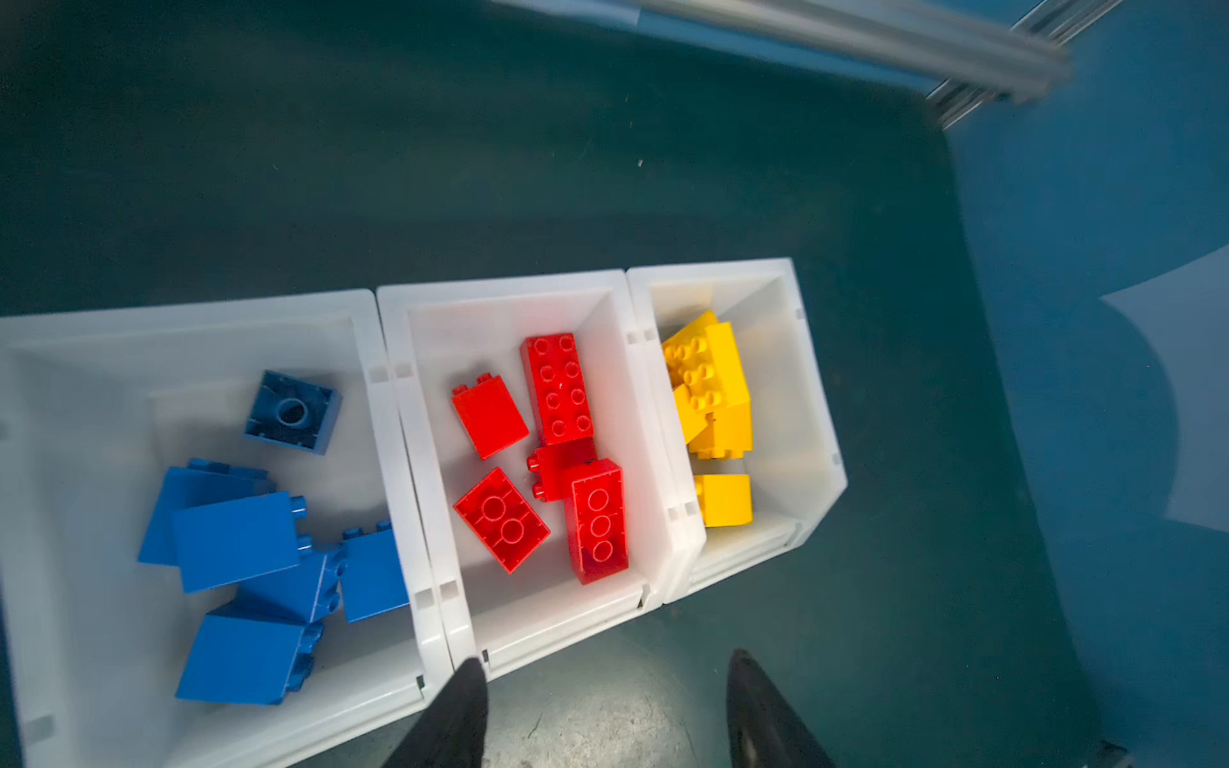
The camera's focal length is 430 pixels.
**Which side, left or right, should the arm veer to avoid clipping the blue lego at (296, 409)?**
Right.

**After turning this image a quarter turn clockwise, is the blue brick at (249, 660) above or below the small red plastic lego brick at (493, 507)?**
Above.

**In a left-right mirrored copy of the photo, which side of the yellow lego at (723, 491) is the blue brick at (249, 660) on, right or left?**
Right.

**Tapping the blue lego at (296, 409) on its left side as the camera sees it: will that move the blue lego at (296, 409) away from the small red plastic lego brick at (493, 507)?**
No.

